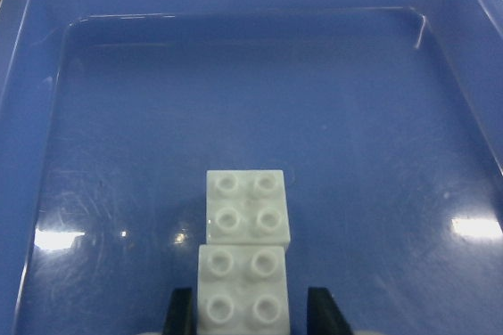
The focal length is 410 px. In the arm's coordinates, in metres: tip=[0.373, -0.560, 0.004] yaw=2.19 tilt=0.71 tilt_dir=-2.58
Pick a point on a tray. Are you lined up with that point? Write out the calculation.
Tray: pixel (143, 69)
Where the gripper would land if lowered vertically: (249, 312)
Error right in the picture ≈ -0.052 m
Error up in the picture ≈ 0.130 m
Picture right, in the arm's axes = (cos(yaw), sin(yaw)) = (cos(2.19), sin(2.19)) = (-0.580, 0.814)
Picture up, in the arm's axes = (-sin(yaw), cos(yaw)) = (-0.814, -0.580)
Move = error right × picture right + error up × picture up = -0.052 × (-0.580, 0.814) + 0.130 × (-0.814, -0.580) = (-0.076, -0.118) m
Target = tip + move = (0.373, -0.560) + (-0.076, -0.118) = (0.297, -0.678) m
Length of the move = √((-0.076)² + (-0.118)²) = 0.140 m
Lined up (within 0.02 m)? 0.140 ≥ 0.02, so no
